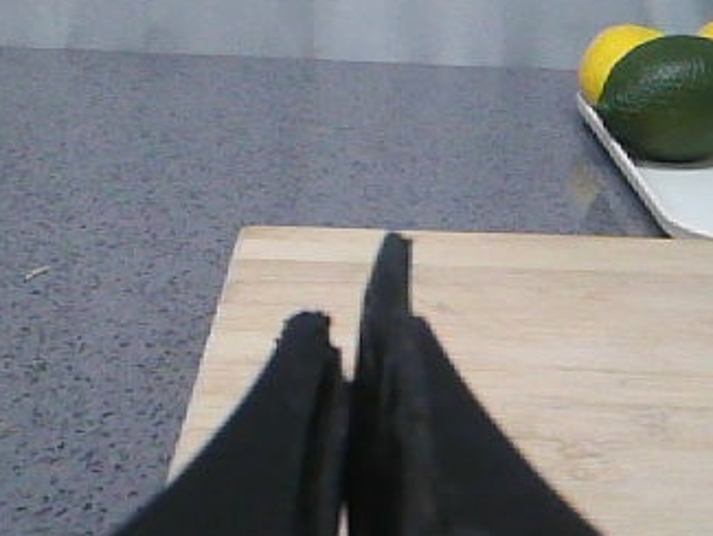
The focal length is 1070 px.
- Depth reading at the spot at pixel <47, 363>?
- approx. 0.354 meters
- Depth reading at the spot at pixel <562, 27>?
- approx. 0.772 meters
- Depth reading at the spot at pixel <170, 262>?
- approx. 0.431 meters
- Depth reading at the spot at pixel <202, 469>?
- approx. 0.087 meters
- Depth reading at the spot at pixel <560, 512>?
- approx. 0.083 meters
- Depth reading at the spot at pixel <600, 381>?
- approx. 0.323 meters
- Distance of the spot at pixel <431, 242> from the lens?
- approx. 0.416 meters
